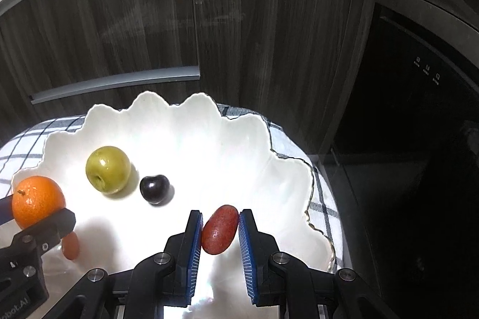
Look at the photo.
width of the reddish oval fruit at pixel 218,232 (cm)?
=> 1.6 cm, roughly.
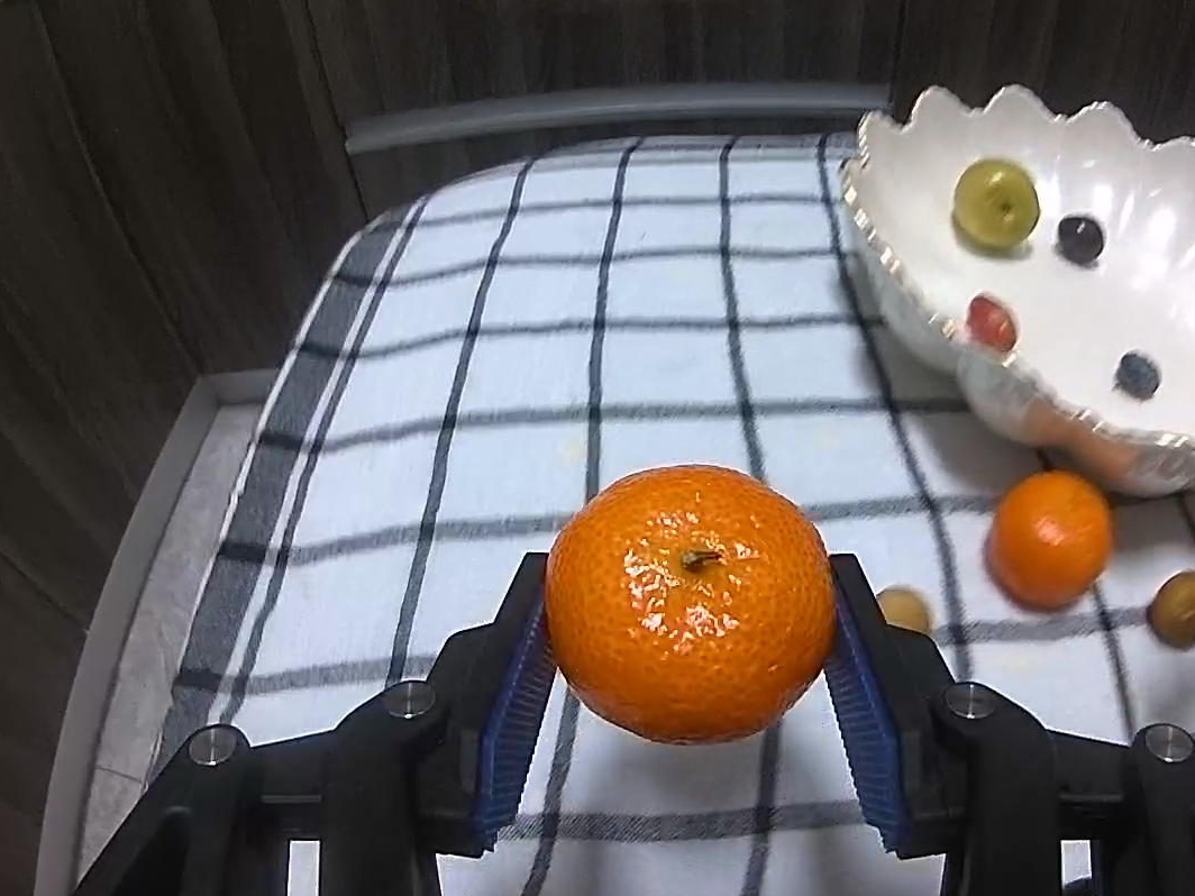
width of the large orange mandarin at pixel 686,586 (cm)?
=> 4.2 cm, roughly.
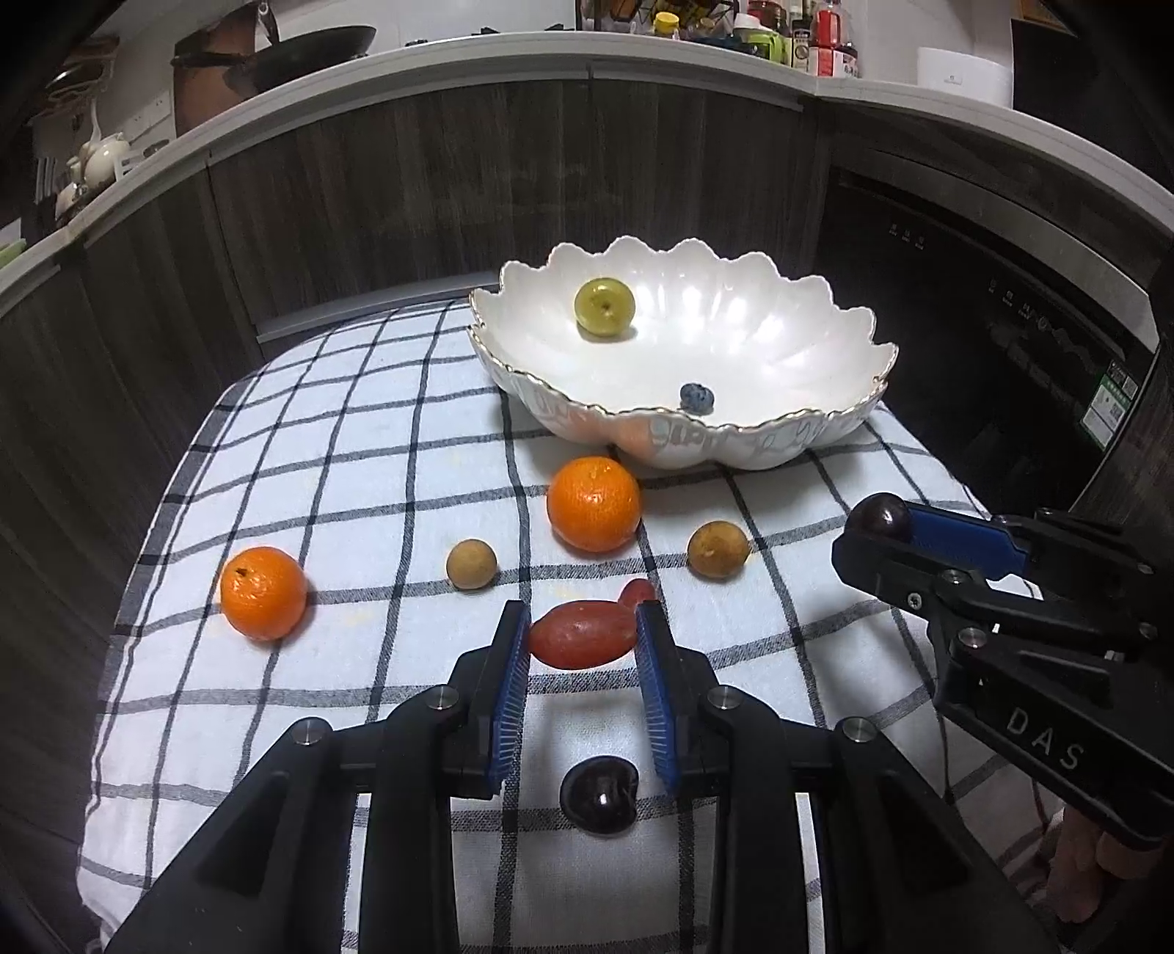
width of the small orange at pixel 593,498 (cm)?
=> 4.3 cm, roughly.
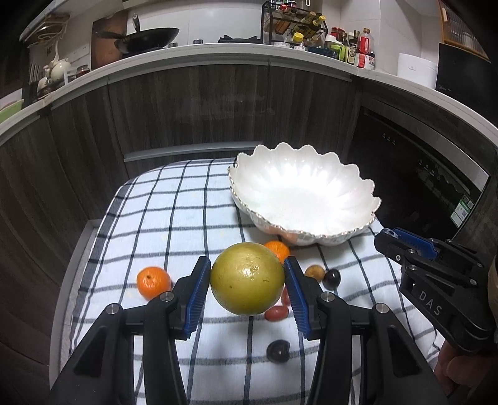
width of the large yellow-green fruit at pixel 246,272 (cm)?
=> 4.2 cm, roughly.
